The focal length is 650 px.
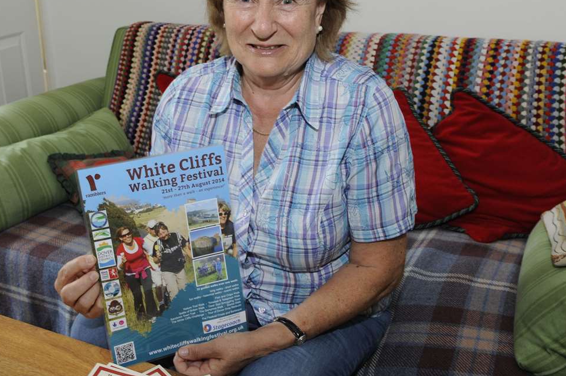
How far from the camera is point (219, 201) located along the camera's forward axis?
107 centimetres

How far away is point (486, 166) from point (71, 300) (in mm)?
1200

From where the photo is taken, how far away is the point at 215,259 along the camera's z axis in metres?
1.09

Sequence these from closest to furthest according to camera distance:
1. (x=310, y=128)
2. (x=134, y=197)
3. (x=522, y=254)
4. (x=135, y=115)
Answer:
1. (x=134, y=197)
2. (x=310, y=128)
3. (x=522, y=254)
4. (x=135, y=115)

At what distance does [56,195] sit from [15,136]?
0.30m

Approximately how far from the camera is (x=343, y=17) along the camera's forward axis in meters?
1.31

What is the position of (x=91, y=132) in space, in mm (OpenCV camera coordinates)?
(-632, -184, 2105)

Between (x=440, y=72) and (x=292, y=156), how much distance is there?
36.6 inches

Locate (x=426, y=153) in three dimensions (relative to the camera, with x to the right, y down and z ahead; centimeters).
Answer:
(41, -10, 188)

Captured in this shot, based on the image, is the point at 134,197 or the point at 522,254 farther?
the point at 522,254

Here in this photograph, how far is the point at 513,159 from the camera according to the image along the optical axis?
183cm

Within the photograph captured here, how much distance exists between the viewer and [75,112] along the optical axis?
234 centimetres

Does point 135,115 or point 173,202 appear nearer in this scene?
point 173,202

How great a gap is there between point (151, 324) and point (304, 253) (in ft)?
1.06

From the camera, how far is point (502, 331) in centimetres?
143

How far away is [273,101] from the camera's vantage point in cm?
130

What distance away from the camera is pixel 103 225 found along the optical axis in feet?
3.27

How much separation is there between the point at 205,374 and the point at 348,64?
2.16ft

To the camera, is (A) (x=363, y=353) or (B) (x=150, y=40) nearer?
(A) (x=363, y=353)

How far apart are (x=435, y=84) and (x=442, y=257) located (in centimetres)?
55

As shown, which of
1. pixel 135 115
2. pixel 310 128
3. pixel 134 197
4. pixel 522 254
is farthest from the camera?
pixel 135 115

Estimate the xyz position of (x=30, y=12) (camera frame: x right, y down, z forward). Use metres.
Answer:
(-1.19, -0.83, 2.99)

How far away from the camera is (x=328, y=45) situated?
1.31 m
